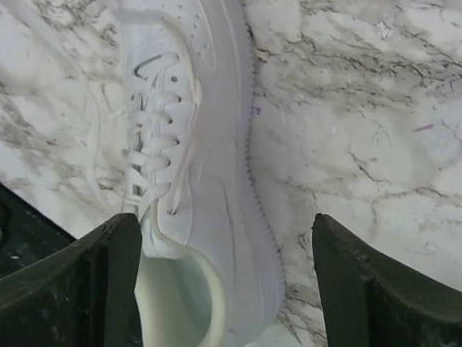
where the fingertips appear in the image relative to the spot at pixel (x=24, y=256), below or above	above
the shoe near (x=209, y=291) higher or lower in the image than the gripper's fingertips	lower
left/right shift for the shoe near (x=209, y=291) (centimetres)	1.3 to the left
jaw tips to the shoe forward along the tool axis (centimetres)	2.9
